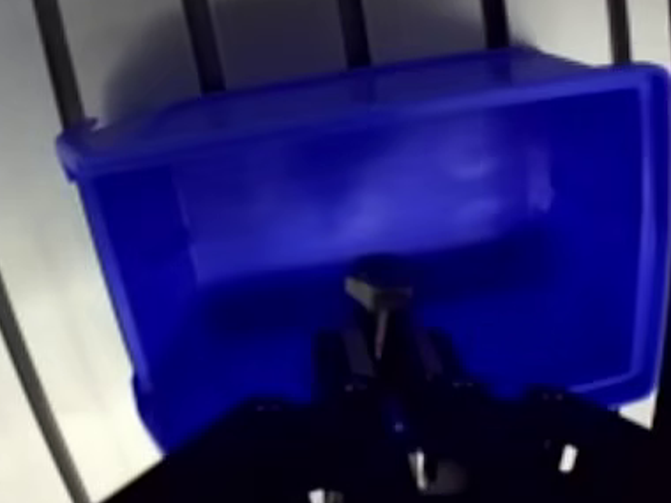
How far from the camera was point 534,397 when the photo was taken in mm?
135

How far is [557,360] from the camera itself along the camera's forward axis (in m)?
0.212

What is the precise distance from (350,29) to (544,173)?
0.087m

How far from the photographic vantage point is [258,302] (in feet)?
0.817

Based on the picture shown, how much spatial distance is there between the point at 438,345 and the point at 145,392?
0.354 ft

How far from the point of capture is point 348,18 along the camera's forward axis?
0.222 m

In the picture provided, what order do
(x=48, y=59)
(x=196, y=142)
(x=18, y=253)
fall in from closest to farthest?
(x=196, y=142) → (x=48, y=59) → (x=18, y=253)

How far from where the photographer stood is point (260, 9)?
0.213 metres

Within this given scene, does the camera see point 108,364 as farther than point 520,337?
Yes

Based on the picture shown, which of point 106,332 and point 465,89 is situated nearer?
point 465,89

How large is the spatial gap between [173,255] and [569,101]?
14.5 cm

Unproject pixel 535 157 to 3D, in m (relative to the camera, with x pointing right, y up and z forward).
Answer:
(0.074, 0.034, 0.240)

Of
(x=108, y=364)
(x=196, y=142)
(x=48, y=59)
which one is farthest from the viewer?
(x=108, y=364)

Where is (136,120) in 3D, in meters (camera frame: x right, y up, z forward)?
(-0.060, 0.040, 0.199)

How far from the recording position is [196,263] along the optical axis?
0.241 m

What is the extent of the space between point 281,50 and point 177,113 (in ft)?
0.149

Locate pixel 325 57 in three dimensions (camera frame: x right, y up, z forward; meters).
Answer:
(-0.002, 0.065, 0.221)

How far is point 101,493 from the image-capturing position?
280 mm

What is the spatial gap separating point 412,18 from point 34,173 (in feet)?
0.469

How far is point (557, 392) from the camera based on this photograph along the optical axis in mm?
135

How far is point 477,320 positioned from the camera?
0.246 metres

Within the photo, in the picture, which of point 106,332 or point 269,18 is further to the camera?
point 106,332
